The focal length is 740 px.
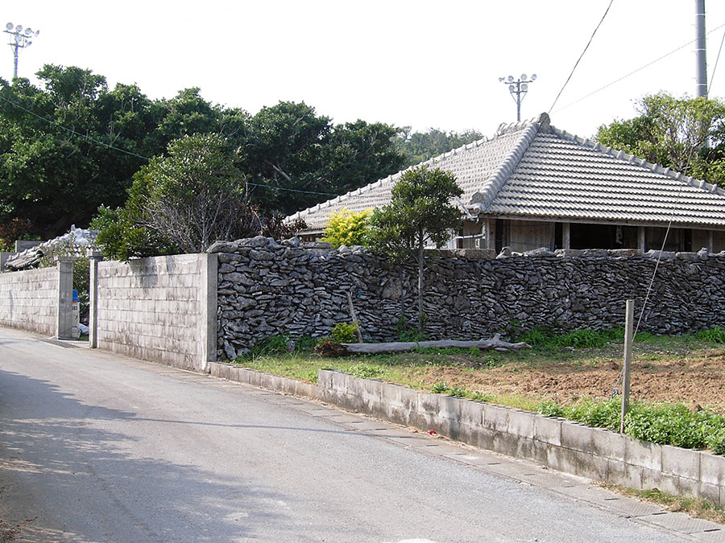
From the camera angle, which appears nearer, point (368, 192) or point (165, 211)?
point (165, 211)

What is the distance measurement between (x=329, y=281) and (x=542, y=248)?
5316 mm

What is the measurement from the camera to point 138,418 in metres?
10.3

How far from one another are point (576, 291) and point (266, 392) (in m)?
8.67

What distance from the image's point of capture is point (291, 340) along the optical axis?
53.5 ft

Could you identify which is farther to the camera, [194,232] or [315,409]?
[194,232]

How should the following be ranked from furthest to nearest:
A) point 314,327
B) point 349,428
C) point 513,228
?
point 513,228
point 314,327
point 349,428

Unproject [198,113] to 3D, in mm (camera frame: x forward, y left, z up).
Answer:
(42531, 9367, 9022)

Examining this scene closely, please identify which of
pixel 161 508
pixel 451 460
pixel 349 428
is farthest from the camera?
pixel 349 428

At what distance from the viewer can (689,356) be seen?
1466 centimetres

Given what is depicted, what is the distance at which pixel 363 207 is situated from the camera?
25.1m

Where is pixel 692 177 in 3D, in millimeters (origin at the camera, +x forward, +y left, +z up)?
(27406, -12146, 3470)

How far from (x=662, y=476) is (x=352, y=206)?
19954mm

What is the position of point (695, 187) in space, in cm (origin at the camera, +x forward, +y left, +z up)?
(2438, -1091, 277)

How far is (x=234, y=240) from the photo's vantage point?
1895cm

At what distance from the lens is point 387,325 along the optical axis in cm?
1697

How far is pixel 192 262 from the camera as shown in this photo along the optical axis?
1667 cm

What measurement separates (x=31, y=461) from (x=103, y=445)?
88cm

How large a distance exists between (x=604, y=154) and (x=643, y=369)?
14355 mm

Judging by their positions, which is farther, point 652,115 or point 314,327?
point 652,115

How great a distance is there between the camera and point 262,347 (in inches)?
637

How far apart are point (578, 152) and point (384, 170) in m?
21.0

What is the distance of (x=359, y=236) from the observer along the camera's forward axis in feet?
64.3
